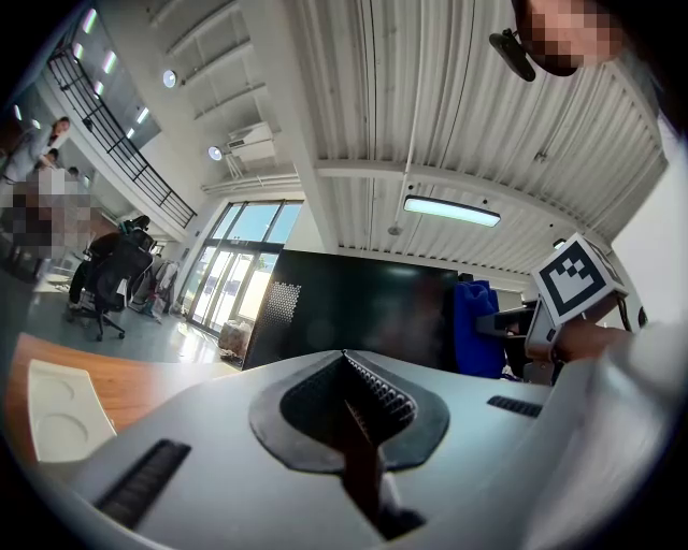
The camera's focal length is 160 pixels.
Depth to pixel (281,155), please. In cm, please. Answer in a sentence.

The z-distance from the camera to pixel (281,155) is 431.6 cm.

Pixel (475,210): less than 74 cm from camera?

Nope

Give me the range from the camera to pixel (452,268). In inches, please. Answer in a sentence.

Pixel (452,268) lies at roughly 123.5 in from the camera.

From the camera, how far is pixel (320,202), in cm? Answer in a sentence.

Along the camera's viewing axis, pixel (320,202) is 208.2 cm out.

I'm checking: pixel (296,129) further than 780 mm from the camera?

Yep

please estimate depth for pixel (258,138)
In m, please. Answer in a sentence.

The distance between the lens and pixel (258,138) is 3.536 m.

